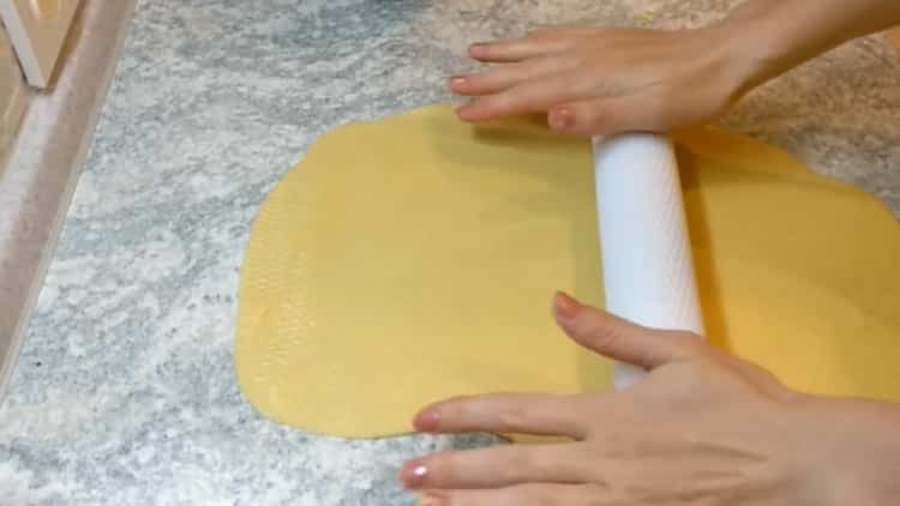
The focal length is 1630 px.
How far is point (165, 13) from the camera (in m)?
1.10
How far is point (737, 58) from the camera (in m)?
0.94
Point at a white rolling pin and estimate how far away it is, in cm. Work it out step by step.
Pixel: (645, 239)
Endpoints: (633, 136), (642, 375)
Apparent span = √((642 - 633)² + (375 - 136)²) = 239 px
True span ≈ 13.0 cm
Depth = focal length · true span / apparent span = 1630 · 13.0 / 239 = 88.7 cm
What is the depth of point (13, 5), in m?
0.94
